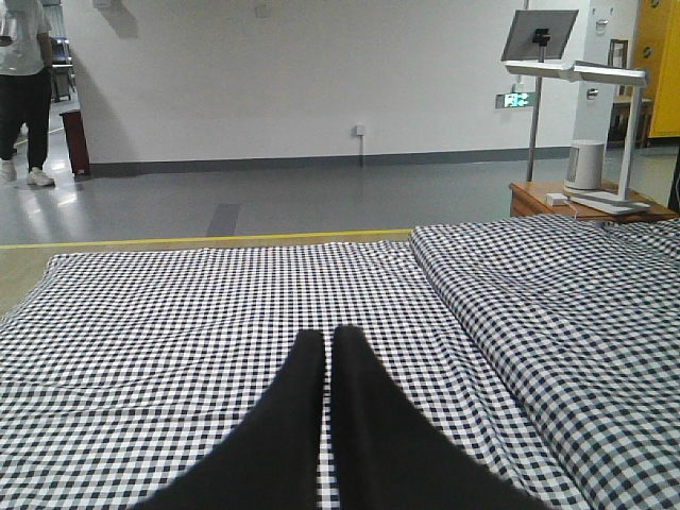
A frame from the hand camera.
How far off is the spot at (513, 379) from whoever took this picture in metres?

~0.849 m

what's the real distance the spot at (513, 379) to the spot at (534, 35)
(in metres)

~1.808 m

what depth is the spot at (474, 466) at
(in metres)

~0.067 m

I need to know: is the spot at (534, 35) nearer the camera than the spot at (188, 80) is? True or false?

True

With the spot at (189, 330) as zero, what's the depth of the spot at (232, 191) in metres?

~3.033 m

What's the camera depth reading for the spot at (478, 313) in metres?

~1.022 m

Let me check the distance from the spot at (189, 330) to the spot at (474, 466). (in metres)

~1.077 m

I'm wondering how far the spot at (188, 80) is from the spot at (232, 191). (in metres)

~1.179 m

